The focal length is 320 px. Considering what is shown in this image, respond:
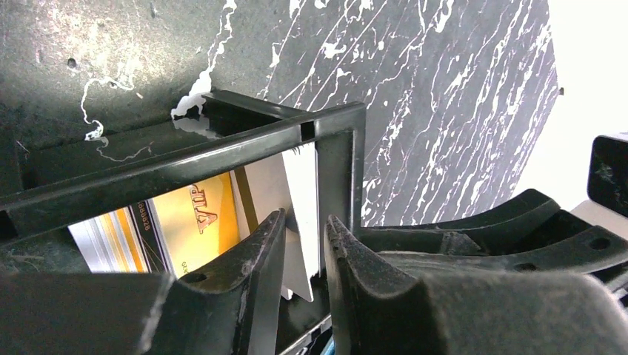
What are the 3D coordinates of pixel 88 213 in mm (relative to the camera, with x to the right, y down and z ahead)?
(-54, 8, 78)

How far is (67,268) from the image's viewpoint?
0.485 ft

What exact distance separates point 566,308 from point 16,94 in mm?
169

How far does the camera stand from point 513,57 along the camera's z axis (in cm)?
44.1

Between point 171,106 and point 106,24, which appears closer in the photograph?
point 106,24

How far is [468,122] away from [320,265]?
332mm

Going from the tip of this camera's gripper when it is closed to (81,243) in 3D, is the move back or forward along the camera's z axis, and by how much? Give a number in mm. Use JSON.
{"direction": "back", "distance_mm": 28}

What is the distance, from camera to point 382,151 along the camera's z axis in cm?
29.8

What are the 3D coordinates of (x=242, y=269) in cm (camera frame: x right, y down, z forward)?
(-1.7, 2.2, 8.1)

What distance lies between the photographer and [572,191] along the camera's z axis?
0.652 meters

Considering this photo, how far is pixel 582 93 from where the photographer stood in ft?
2.138

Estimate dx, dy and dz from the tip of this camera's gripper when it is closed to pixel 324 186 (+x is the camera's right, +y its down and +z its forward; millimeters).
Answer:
(10, -15, 3)

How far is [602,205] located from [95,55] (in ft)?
0.903

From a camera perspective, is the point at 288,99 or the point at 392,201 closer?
the point at 288,99

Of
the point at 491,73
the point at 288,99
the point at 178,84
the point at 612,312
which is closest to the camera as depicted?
the point at 612,312

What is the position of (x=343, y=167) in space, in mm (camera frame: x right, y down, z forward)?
(16, -6, 145)

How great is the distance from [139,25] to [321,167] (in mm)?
102

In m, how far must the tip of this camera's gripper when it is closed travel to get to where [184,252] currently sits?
0.061

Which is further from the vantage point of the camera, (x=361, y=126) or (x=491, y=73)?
(x=491, y=73)

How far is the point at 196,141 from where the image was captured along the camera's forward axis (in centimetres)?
12.9

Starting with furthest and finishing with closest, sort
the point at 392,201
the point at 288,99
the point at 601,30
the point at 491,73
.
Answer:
the point at 601,30 → the point at 491,73 → the point at 392,201 → the point at 288,99

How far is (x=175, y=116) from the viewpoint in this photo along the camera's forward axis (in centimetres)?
16.2

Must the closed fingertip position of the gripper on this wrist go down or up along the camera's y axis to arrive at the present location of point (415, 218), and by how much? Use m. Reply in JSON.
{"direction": "down", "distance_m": 0.029}

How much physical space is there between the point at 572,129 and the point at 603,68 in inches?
6.37

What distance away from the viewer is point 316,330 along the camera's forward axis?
6.71 inches

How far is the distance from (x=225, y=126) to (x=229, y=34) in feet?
0.179

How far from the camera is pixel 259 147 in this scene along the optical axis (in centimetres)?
10.7
